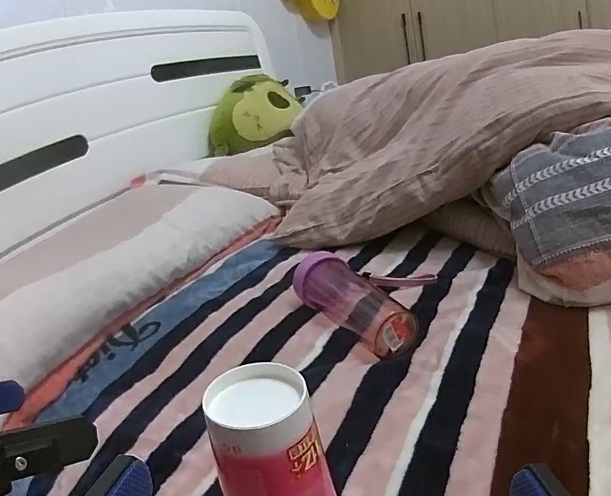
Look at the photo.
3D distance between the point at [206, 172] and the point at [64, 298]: 54.2 centimeters
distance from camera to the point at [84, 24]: 93.2 centimeters
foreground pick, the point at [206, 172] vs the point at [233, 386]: the point at [233, 386]
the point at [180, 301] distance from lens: 60.5 centimeters
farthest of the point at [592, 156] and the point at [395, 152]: the point at [395, 152]
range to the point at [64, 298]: 48.6 centimeters
